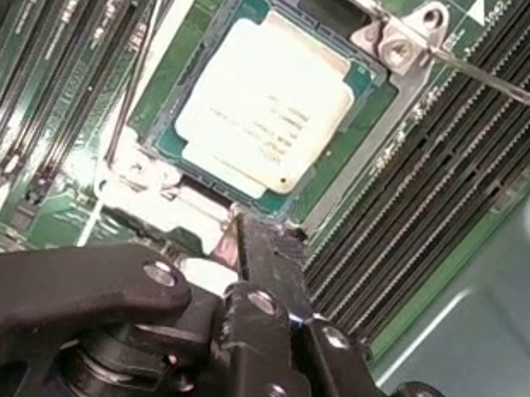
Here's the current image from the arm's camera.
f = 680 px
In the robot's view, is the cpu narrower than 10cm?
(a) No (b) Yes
b
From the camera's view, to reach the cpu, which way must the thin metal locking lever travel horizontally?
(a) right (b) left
b
